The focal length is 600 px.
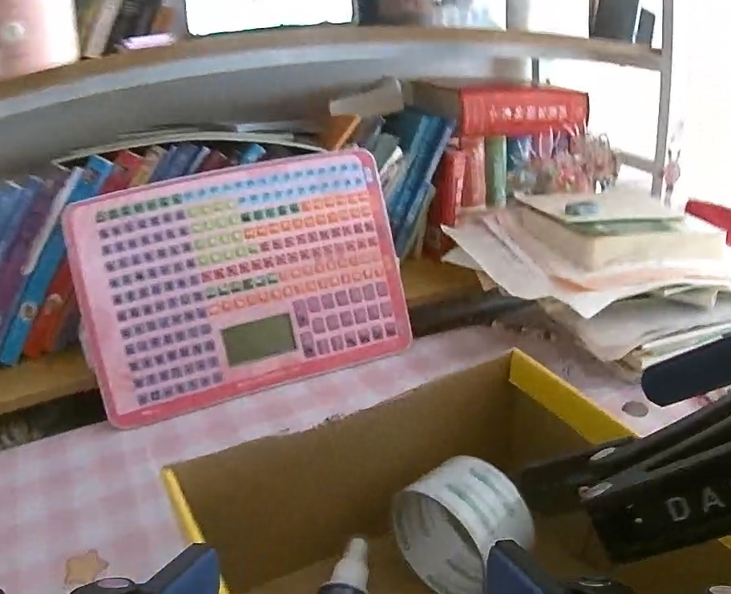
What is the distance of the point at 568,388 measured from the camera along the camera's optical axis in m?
0.350

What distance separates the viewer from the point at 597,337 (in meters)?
0.546

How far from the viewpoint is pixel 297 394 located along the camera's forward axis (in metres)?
0.565

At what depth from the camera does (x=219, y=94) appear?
2.321 feet

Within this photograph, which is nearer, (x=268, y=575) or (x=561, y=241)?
(x=268, y=575)

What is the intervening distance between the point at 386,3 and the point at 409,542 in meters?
0.515

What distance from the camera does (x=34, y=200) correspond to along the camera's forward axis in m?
0.525

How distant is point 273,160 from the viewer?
23.09 inches

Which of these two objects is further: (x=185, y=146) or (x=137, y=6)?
(x=185, y=146)

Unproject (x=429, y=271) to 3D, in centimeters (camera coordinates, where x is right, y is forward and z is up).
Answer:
(7.6, 71.7, 3.2)

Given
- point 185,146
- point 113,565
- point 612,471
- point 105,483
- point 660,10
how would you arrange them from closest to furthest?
point 612,471 → point 113,565 → point 105,483 → point 185,146 → point 660,10

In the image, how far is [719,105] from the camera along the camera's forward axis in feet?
3.824

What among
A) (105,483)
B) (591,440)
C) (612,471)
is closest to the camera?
(612,471)

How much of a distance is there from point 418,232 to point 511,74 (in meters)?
0.370

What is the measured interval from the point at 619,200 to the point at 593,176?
82mm

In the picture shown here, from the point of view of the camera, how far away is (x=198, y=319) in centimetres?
55.0

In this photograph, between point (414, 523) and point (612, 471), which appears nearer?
point (612, 471)

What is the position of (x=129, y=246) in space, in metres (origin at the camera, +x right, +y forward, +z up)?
(-0.218, 0.529, 0.053)

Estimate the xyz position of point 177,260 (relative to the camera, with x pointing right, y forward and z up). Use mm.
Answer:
(-176, 545, 38)

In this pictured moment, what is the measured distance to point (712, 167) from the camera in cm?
121.1

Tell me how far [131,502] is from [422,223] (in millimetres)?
471

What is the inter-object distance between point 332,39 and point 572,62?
0.557 metres

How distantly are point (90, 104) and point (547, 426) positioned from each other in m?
0.624
